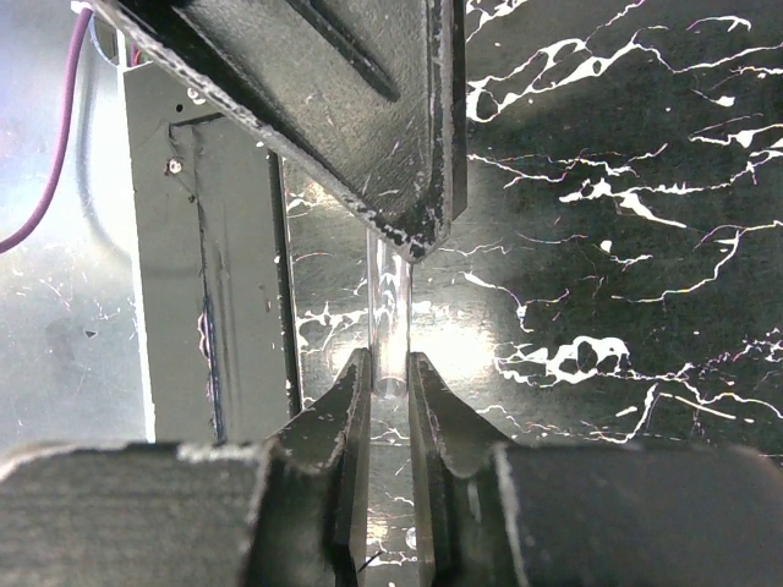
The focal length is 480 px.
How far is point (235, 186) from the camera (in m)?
0.333
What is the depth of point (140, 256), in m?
0.361
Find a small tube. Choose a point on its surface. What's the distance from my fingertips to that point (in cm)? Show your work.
Where the fingertips would meet: at (390, 361), depth: about 14.9 cm
Small tube: at (389, 272), depth: about 13.4 cm
Ahead = object depth - fingertip depth = 13.4 - 14.9 = -1.5 cm
Right of the fingertips: about 0.0 cm
Down from the fingertips: about -2.7 cm
Total distance = sqrt(ahead^2 + right^2 + down^2) = sqrt((-1.5)^2 + 0.0^2 + (-2.7)^2) = 3.1 cm
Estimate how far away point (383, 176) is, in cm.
9.8
